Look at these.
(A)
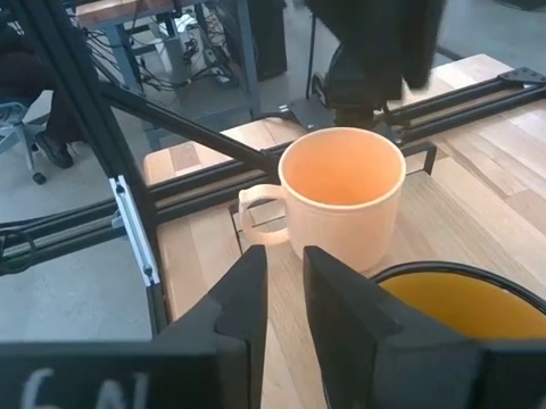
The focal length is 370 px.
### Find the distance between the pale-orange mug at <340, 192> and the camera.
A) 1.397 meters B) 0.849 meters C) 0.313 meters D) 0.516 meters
C

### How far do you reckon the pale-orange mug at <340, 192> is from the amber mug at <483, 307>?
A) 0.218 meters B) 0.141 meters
B

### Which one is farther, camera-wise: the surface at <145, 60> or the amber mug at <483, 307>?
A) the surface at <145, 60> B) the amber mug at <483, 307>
A

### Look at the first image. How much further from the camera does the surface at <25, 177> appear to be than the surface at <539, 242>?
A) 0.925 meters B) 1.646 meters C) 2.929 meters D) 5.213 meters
B

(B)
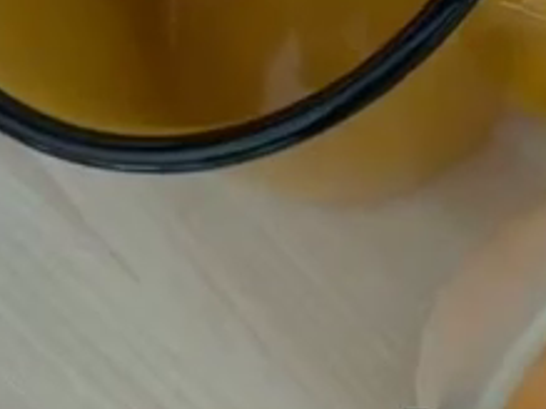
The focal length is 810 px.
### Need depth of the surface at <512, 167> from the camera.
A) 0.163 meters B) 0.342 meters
B

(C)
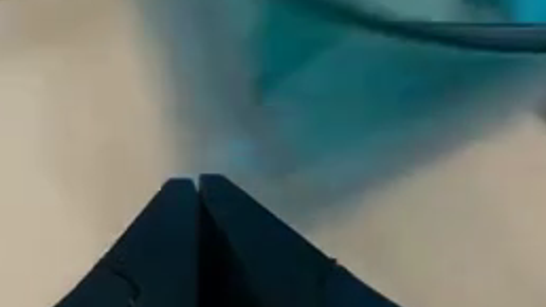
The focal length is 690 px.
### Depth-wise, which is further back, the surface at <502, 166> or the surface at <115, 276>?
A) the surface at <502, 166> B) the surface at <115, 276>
A

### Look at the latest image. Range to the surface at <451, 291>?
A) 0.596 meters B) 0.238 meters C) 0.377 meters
C

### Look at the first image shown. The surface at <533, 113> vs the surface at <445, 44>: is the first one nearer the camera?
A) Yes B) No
A

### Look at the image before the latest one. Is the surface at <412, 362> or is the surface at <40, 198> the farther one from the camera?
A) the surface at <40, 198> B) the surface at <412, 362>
A

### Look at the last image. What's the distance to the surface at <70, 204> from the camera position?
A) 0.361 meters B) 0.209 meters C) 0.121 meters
A

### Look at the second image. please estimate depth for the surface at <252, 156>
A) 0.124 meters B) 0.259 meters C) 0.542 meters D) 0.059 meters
A

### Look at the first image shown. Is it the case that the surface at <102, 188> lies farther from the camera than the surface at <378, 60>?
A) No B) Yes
B

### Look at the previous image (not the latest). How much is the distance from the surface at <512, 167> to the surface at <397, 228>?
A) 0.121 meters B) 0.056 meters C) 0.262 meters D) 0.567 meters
B

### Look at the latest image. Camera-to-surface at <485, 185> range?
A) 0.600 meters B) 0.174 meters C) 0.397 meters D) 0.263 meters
C

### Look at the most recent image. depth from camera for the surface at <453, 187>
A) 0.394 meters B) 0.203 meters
A

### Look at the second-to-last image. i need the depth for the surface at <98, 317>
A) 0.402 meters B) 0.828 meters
A

